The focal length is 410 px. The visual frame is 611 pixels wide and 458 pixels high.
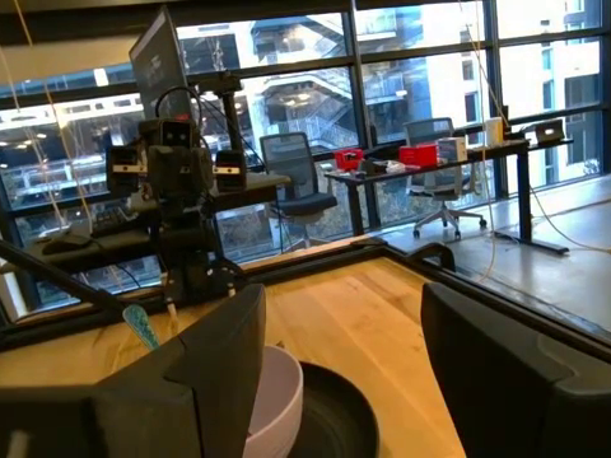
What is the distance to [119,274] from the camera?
1.17m

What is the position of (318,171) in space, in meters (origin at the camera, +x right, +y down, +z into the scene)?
(0.129, -0.551, 3.959)

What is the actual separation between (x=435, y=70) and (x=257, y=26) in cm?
184.9

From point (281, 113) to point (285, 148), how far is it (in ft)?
1.33

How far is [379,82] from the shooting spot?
4.08m

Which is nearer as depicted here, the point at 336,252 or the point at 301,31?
the point at 336,252

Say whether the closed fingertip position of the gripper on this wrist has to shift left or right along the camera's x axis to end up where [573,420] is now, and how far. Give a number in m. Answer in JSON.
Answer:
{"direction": "right", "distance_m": 0.023}

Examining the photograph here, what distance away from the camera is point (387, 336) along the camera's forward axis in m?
0.54

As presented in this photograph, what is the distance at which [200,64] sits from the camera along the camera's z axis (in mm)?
3611

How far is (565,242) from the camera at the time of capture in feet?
10.72

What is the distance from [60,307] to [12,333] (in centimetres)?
10.0

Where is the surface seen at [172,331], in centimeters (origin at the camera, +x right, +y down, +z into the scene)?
(-21.3, 16.5, 66.6)

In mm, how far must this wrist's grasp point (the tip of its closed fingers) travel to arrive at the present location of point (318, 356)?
436

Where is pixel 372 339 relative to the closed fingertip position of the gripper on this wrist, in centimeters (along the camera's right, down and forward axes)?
(7.6, 12.5, 43.3)

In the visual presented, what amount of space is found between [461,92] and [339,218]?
6.377 ft

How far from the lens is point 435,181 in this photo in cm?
382.4

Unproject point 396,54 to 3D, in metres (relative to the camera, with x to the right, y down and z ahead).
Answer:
(0.899, -1.727, 4.077)

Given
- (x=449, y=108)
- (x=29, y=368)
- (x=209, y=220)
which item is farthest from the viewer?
(x=449, y=108)

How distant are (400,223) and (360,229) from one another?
1187 mm

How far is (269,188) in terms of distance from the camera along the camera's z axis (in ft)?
4.23

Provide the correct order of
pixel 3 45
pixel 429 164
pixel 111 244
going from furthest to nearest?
pixel 3 45, pixel 429 164, pixel 111 244

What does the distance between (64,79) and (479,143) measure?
10.976 feet

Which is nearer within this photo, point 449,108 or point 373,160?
point 373,160

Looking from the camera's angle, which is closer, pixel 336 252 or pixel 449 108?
pixel 336 252

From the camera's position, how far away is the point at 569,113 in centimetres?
464.6

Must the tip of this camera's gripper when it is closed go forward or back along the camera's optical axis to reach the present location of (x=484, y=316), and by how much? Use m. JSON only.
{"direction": "back", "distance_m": 0.026}

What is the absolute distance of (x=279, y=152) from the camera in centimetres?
365.8
